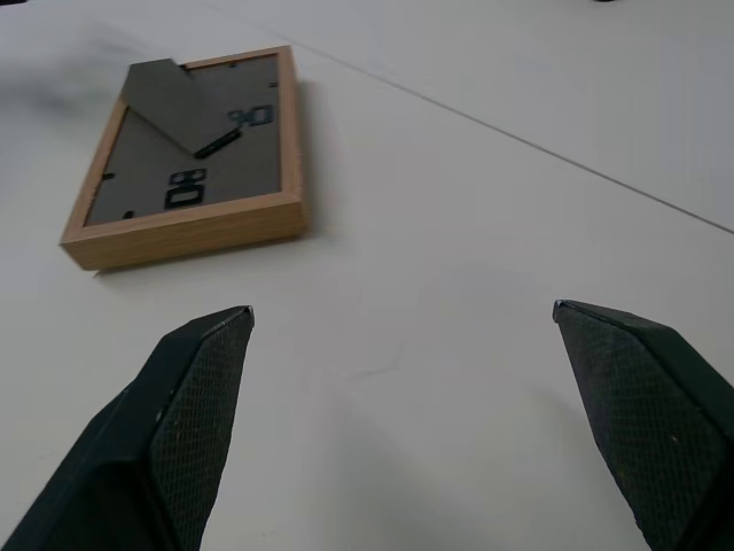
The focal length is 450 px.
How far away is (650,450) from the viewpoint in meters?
0.069

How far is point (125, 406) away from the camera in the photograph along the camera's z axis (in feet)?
0.200

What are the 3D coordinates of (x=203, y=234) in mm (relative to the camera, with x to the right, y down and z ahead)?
(-72, -18, 206)

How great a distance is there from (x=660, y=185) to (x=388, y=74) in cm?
17.7

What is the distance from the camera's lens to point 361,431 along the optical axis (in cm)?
14.8

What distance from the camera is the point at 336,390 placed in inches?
6.32

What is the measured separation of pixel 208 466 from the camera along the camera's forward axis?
74mm

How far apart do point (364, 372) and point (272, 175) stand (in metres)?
0.105

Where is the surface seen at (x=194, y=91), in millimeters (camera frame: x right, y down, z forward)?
(-97, -108, 263)

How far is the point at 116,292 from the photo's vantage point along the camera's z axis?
20.8cm

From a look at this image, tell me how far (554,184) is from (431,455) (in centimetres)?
14.9

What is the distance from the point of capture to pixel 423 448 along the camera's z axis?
144 millimetres

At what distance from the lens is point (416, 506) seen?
131 mm

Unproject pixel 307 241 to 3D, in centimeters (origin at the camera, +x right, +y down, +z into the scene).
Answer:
(-2.5, -1.6, 21.4)

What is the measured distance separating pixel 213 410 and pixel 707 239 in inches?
8.42

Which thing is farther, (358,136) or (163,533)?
(358,136)

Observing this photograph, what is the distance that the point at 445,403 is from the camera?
154 millimetres

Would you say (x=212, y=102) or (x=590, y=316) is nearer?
(x=590, y=316)

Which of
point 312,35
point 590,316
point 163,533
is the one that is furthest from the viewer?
point 312,35

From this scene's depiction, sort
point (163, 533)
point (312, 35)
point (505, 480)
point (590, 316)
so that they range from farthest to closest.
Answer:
point (312, 35) > point (505, 480) > point (590, 316) > point (163, 533)

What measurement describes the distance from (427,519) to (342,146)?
0.194 meters
